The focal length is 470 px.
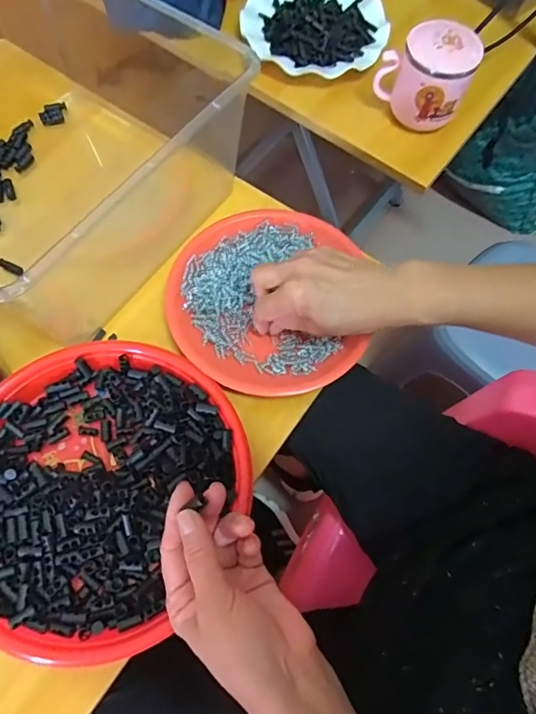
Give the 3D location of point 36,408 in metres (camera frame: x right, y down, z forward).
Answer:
(-0.199, 0.044, 0.400)

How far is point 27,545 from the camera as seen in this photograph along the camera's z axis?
35.8cm

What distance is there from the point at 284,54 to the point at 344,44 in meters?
0.074

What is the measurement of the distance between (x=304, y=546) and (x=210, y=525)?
0.288 metres

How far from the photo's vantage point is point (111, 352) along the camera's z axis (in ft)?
1.364

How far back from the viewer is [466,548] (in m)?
0.368

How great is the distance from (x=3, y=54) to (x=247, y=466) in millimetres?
589

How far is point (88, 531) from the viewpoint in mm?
360

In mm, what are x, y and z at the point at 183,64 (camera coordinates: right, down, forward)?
(-106, -368, 585)

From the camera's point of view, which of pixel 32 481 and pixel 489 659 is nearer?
pixel 489 659

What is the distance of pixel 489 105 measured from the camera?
1.933 feet

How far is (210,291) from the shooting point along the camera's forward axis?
44.7 cm

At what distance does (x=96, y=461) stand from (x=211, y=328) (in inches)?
6.10

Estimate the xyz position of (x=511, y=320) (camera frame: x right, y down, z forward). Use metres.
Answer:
(0.187, -0.028, 0.358)

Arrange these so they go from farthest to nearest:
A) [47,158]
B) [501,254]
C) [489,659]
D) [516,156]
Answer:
[516,156] > [501,254] > [47,158] > [489,659]

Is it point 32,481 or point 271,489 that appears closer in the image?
point 32,481

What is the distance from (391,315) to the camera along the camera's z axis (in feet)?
1.179

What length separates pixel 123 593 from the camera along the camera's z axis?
35.4 cm

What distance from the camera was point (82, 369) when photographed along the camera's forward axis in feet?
1.361

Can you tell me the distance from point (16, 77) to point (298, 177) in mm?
669

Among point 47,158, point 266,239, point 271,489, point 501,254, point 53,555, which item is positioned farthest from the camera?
point 271,489

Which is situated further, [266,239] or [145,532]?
[266,239]

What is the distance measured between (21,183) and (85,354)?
235 mm
